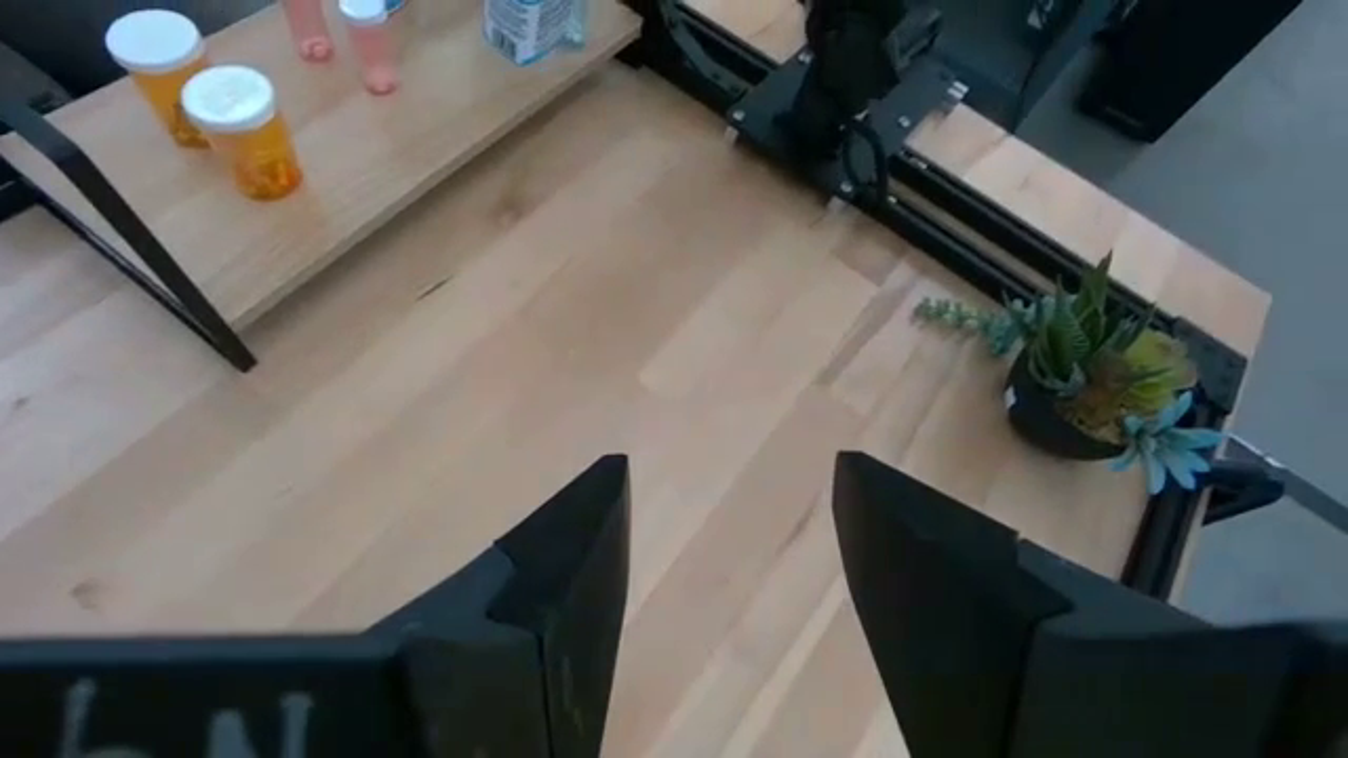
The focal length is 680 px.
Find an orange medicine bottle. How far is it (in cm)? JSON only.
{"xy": [226, 93], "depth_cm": 37.1}
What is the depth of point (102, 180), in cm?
27.0
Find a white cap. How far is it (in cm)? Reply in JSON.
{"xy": [152, 38], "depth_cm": 36.7}
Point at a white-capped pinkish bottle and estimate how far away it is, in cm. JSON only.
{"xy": [382, 43], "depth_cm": 44.1}
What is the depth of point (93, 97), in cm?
43.2
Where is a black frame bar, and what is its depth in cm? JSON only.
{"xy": [175, 293], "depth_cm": 33.5}
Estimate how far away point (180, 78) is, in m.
0.38
